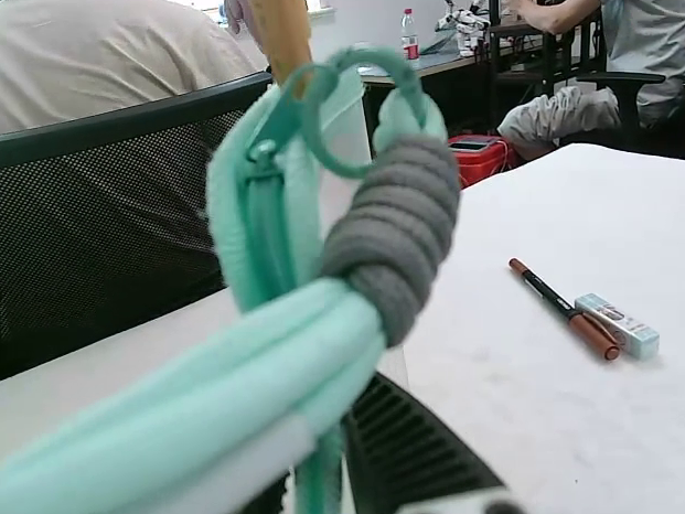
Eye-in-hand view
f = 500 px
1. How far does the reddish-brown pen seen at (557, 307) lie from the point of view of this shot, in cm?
approximately 30.6 cm
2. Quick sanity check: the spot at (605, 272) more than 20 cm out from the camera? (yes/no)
yes
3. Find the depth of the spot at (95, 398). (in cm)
approximately 35.2 cm
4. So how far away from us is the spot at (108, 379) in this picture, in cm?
approximately 36.6 cm
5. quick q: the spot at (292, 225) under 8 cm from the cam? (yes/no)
no
